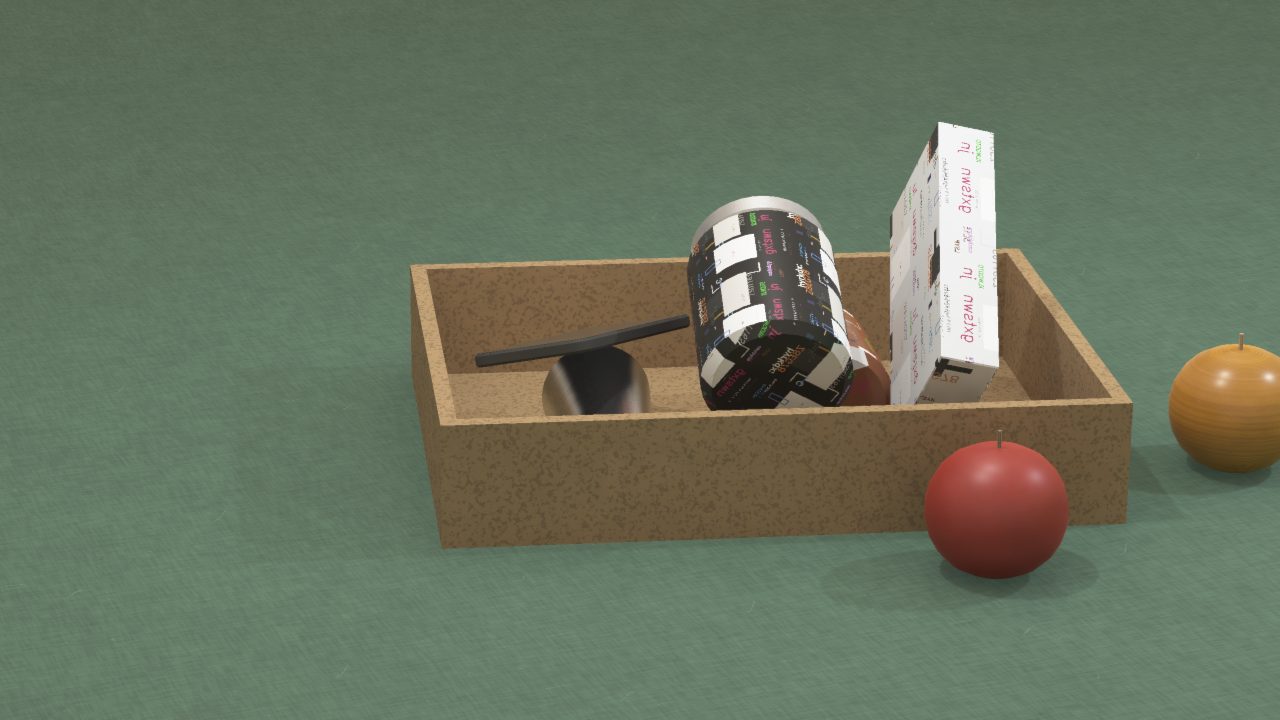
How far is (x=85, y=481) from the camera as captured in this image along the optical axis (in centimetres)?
208.7

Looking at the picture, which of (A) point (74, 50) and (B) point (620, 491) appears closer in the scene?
(B) point (620, 491)

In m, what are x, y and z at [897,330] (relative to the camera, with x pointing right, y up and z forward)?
(0.156, 0.018, 2.118)

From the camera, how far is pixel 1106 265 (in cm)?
250.9

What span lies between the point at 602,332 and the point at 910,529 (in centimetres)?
21.6

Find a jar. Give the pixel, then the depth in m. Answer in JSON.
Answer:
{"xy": [767, 309], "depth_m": 2.000}

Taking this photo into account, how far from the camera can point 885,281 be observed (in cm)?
228.1

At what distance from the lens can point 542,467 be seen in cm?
198.3

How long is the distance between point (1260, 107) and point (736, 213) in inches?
38.40

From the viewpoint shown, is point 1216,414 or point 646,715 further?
point 1216,414

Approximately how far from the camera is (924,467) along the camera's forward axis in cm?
201.1

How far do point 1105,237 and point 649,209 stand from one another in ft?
1.121

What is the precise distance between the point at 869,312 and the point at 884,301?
1.2cm

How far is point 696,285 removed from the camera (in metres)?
2.061

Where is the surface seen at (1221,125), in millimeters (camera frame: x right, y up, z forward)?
(479, 193, 2872)

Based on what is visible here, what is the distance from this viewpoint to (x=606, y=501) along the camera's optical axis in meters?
1.995

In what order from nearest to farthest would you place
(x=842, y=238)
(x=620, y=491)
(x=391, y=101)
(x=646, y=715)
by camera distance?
1. (x=646, y=715)
2. (x=620, y=491)
3. (x=842, y=238)
4. (x=391, y=101)

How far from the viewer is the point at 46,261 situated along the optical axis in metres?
2.495
